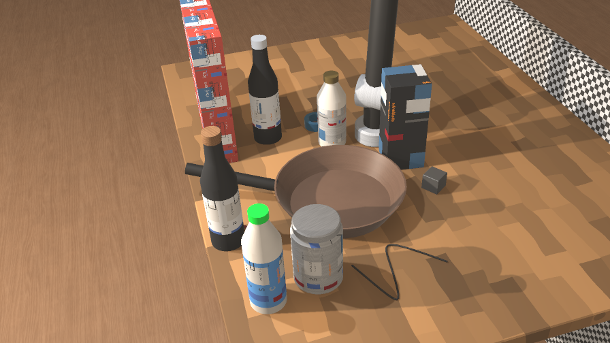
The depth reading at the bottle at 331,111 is forty-nine inches.
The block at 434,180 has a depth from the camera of forty-six inches.
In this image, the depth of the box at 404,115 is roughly forty-five inches.
